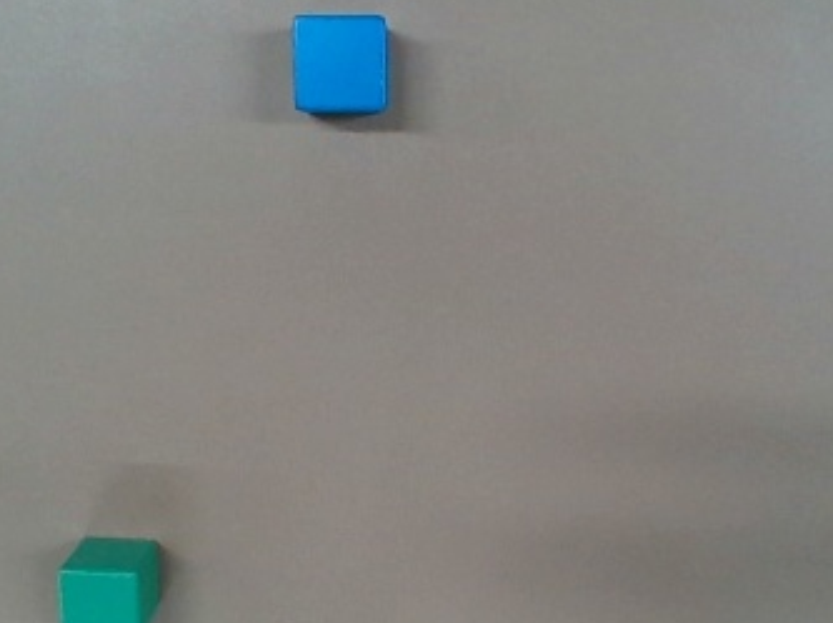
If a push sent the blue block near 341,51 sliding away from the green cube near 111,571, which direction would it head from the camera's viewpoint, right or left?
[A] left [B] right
B
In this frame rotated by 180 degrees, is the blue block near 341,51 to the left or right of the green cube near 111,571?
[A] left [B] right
A
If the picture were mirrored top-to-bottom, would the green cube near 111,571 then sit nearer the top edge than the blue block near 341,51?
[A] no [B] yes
B
